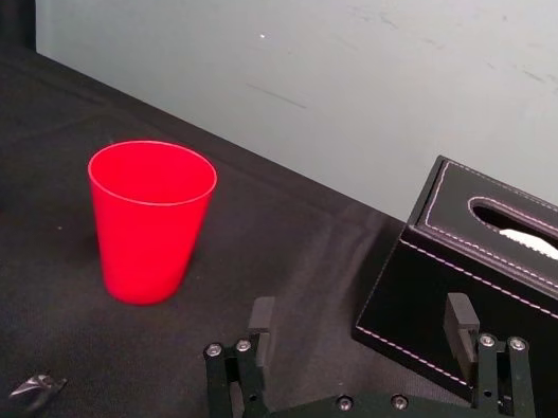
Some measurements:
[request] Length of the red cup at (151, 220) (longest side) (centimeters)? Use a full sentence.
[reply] The estimate for the length of the red cup at (151, 220) is 9 cm.
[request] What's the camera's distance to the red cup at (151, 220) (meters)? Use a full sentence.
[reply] Along the camera's viewing axis, the red cup at (151, 220) is 0.20 m out.
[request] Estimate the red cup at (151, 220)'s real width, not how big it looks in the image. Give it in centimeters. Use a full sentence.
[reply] The red cup at (151, 220) is roughly 6 cm across.
